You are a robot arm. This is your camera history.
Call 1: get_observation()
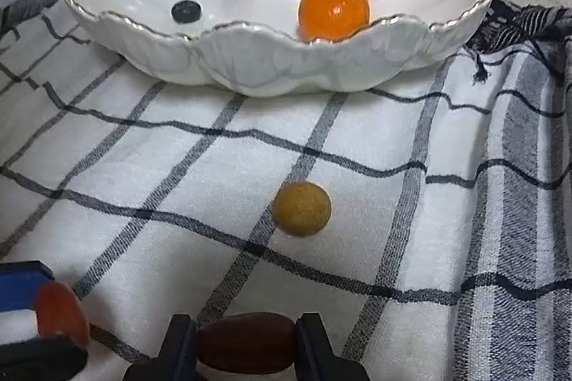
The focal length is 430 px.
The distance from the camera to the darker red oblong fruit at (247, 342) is 4.7 in.
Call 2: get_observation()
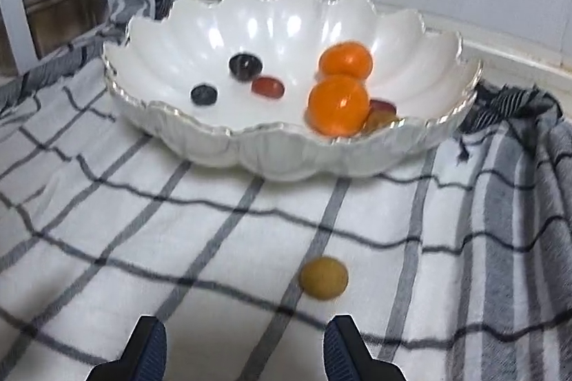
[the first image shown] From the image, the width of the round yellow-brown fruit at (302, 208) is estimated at 0.9 in.
